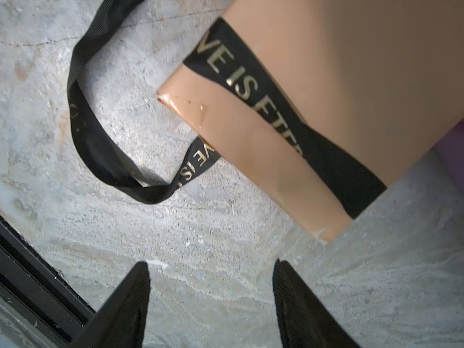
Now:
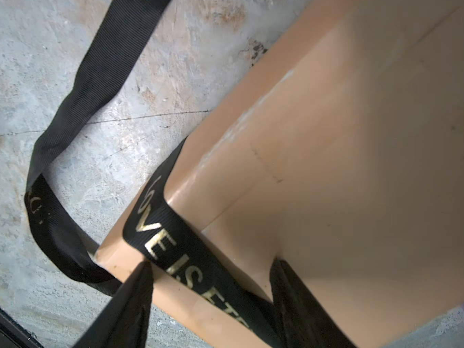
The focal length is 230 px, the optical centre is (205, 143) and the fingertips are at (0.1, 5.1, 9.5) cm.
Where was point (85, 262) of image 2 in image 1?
[119, 172]
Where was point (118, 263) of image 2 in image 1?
[179, 93]
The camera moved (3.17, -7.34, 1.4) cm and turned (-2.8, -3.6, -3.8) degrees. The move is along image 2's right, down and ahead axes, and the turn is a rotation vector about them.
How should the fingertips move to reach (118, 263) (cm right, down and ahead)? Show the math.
Match in image 1: (179, 93)
Lens distortion: small
Corrected for the turn = (179, 93) rotated by (2.8, 3.6, 3.8) degrees = (197, 80)
Shift in y = 80 - 263 = -183 px
Pixels from centre = 80 - 143 = -63 px
Depth = (focal length · move down - pixels from centre · move ahead) / shift = (230 · (-7.34) - (-63) · 1.4) / (-183) = (-1688.2 - (-88.2)) / (-183) = -1600 / (-183) = 8.7 cm
Right of the camera ≈ -3.3 cm
Down from the camera ≈ 4.3 cm
Offset = (right, down, depth) - fingertips = (-3.3, 4.3, 8.7) - (0.1, 5.1, 9.5) = (-3.4, -0.8, -0.8) cm
Between the fingers? maybe
